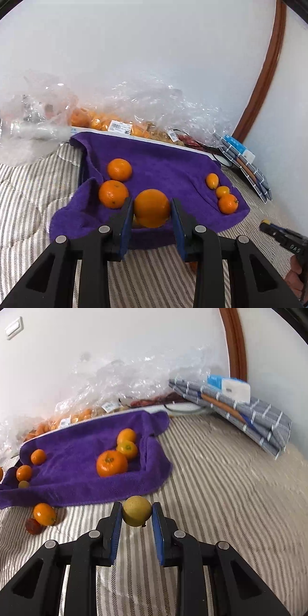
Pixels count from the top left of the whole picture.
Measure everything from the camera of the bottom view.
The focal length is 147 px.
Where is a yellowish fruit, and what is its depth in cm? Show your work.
Position in the image: (137, 510)
Edge pixels: (137, 495), (137, 527)
Apparent size = 527 - 495 = 32 px
True size: about 2.5 cm
Depth = focal length * true size / apparent size = 147 * 2.5 / 32 = 11.5 cm
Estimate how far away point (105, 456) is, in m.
0.19
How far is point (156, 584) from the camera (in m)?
0.10
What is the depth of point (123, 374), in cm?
38.4
